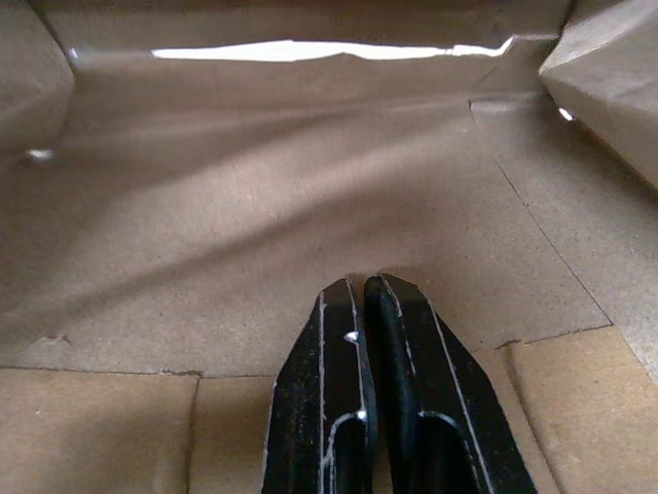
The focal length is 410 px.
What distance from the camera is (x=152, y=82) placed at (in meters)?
0.125

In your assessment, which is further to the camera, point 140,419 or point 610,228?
point 610,228

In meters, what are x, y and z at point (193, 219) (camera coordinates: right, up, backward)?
(-0.037, 0.008, -0.114)

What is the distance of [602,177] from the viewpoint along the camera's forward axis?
12.5cm

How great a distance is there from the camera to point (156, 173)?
0.121 metres

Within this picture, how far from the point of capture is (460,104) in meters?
0.143

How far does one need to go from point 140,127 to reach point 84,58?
0.024 metres

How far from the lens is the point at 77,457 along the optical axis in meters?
0.076

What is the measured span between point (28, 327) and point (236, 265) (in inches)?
1.98

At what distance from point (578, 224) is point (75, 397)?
0.136m

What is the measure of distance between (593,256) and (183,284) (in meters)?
0.111

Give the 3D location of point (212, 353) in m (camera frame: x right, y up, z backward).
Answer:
(-0.026, -0.024, -0.092)

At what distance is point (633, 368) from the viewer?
90 mm

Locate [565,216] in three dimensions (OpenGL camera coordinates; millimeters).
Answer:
(71, 9, -119)

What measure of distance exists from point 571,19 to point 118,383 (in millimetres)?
165

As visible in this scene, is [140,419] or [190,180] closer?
[140,419]

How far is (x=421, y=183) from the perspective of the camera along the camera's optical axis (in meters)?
0.124

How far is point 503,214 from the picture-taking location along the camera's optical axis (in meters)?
0.119

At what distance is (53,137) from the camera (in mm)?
124
